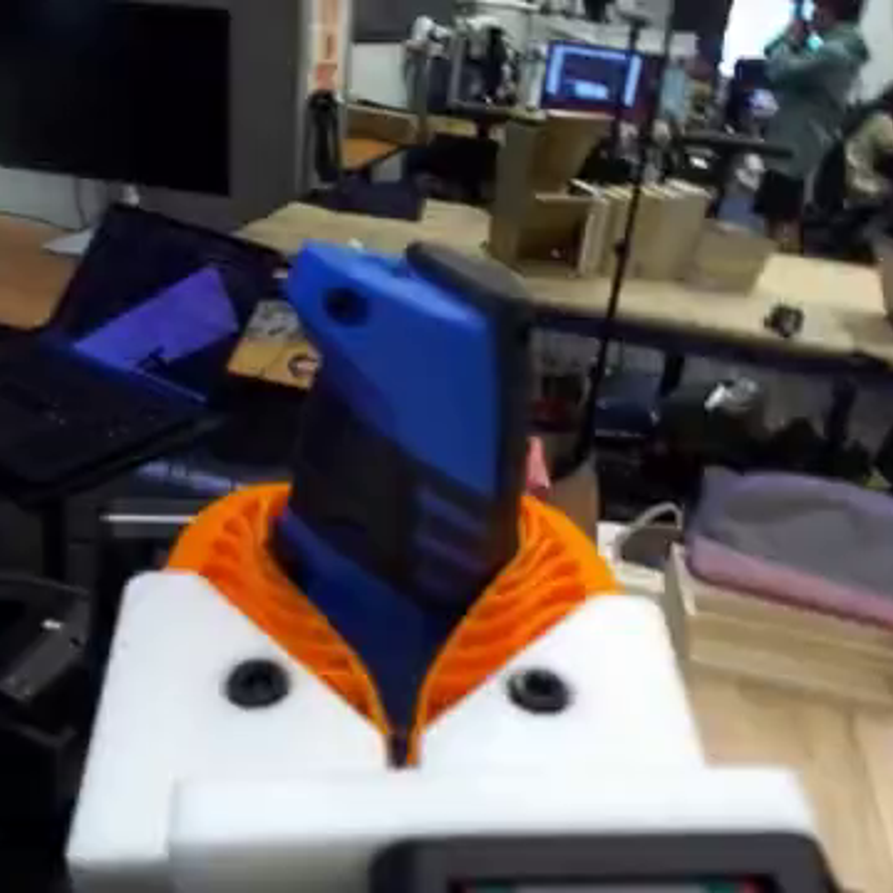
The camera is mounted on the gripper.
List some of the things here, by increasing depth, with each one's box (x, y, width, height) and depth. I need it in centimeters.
- wooden box: [486, 112, 122, 153]; 209.1 cm
- wooden box: [628, 181, 81, 99]; 215.2 cm
- wooden box: [685, 221, 91, 72]; 217.3 cm
- black office chair: [404, 134, 95, 72]; 397.1 cm
- black monitor: [541, 40, 106, 82]; 453.2 cm

